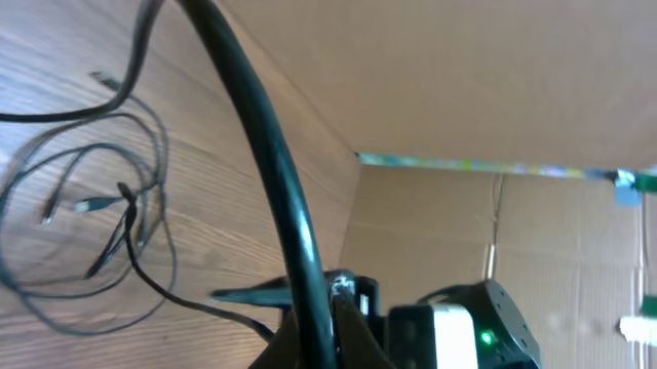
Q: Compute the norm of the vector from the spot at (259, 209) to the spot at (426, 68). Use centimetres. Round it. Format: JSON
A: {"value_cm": 45}
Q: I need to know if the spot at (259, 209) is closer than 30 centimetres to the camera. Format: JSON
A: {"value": false}
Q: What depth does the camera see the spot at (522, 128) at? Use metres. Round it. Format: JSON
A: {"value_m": 0.75}
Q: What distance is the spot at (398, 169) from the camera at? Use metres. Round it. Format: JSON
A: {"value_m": 1.12}
